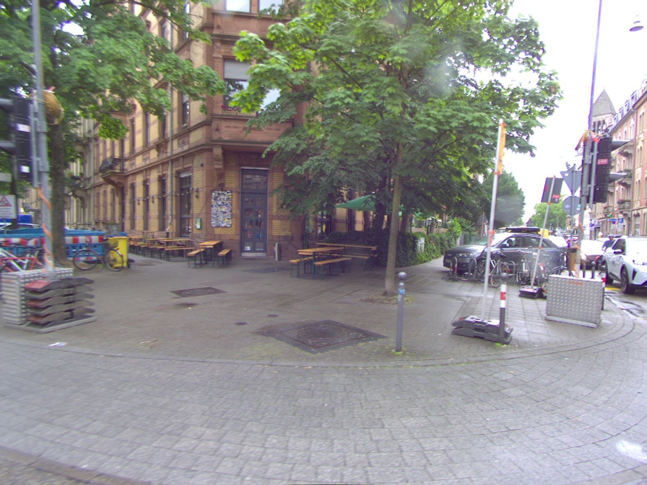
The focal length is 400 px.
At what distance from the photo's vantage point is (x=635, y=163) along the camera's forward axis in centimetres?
4269

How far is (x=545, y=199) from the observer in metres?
9.82

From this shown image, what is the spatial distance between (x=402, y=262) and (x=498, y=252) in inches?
176

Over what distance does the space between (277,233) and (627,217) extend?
47074mm

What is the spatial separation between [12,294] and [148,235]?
14.5 meters

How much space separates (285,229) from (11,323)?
11000 millimetres

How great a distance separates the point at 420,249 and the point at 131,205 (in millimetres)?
17769

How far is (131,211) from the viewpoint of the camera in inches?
974

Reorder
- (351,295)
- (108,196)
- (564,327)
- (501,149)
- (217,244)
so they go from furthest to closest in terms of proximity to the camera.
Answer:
(108,196) → (217,244) → (351,295) → (564,327) → (501,149)

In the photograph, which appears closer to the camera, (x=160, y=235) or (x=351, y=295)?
(x=351, y=295)

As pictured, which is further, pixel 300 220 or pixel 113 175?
pixel 113 175

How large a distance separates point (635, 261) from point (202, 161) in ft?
49.1

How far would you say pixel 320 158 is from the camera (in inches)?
441

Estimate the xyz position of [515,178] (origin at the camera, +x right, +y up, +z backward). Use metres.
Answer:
(33.65, 10.77, -68.98)

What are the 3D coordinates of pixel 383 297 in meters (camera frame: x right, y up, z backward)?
(1.24, -1.09, -8.14)

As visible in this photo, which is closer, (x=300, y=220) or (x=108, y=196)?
(x=300, y=220)

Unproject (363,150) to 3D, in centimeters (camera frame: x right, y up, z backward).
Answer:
(70, 153, -693)

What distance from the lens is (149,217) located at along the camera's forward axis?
21.5m

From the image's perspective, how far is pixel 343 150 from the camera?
6.88 m

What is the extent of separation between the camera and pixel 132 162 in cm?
2376

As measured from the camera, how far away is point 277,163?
14674 millimetres

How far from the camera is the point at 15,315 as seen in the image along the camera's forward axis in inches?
230

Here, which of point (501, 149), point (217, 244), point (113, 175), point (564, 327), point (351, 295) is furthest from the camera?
point (113, 175)
